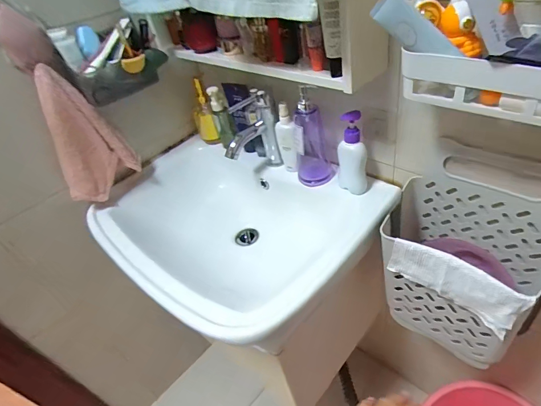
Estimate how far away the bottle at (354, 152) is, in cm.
69.6
